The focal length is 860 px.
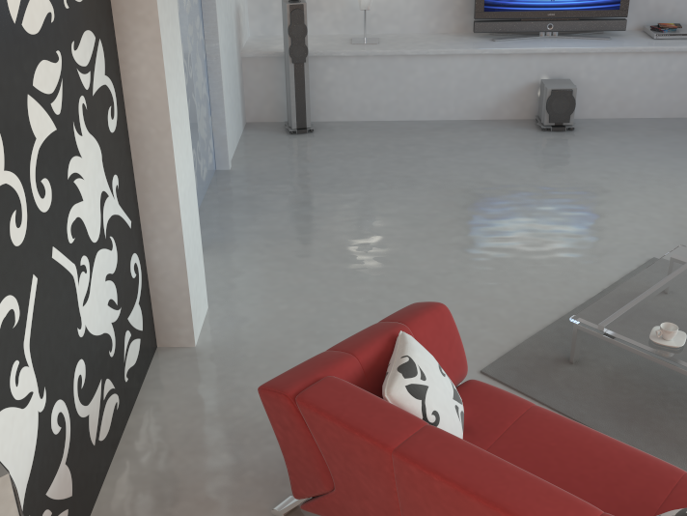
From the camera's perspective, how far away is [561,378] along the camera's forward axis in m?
4.13

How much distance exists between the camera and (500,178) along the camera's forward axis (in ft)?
21.1

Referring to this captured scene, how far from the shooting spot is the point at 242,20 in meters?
7.54

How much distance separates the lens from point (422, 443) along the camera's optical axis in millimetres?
2616

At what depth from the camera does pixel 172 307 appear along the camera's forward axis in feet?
14.3

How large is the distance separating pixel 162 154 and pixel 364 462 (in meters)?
1.91

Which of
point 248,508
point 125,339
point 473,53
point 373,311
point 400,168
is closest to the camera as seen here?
point 248,508

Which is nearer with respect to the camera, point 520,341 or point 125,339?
point 125,339

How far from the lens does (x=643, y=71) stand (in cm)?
745

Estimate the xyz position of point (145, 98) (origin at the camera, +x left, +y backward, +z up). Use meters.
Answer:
(0.90, -3.85, 0.72)

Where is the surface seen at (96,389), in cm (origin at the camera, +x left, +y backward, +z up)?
(100, -347, -53)

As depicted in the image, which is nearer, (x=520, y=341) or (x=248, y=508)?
(x=248, y=508)

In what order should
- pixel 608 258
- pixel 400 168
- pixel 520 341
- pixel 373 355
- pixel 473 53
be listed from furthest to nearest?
pixel 473 53, pixel 400 168, pixel 608 258, pixel 520 341, pixel 373 355

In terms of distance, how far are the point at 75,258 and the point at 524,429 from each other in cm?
180

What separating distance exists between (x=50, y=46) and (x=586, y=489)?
7.83 ft

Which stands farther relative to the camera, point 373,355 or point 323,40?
point 323,40

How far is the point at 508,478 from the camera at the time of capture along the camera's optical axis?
2.47 meters

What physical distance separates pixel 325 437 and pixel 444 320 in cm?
84

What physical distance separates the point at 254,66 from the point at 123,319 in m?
4.17

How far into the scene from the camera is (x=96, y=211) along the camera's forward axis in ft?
11.4

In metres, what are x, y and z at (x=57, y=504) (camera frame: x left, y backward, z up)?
(1.01, -3.03, -0.87)

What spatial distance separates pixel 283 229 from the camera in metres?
5.71

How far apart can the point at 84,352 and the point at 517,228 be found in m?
3.22
